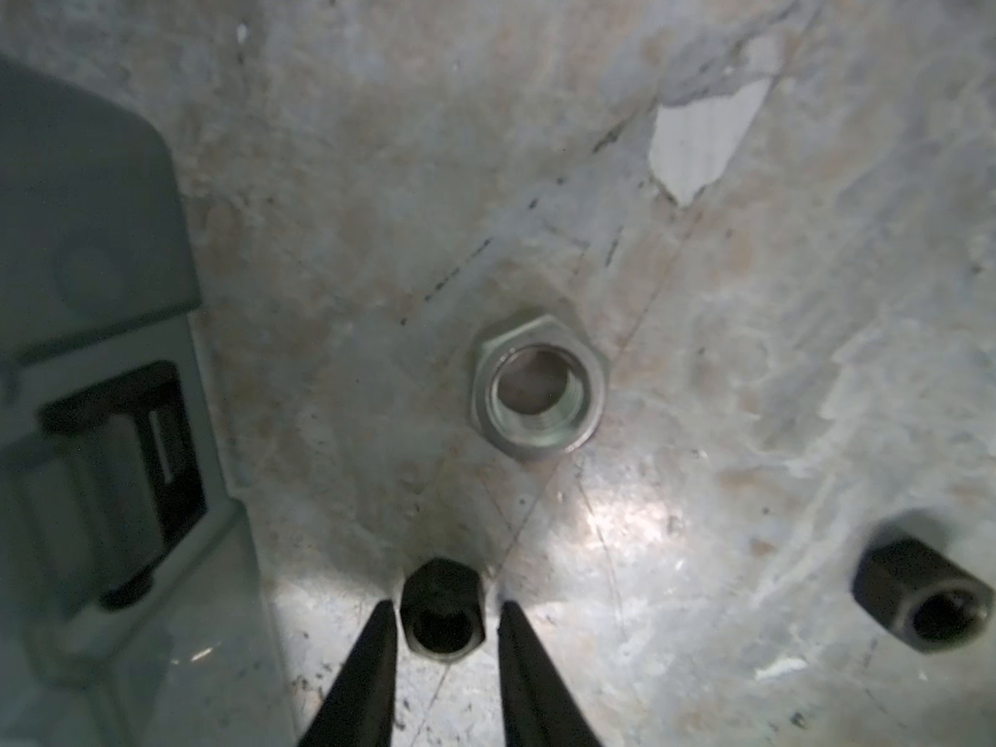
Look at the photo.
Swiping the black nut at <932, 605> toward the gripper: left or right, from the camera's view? left
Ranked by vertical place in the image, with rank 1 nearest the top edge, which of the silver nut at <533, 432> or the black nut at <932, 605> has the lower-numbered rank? the silver nut
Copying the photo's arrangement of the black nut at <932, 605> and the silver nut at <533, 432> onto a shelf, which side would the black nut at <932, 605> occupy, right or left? right
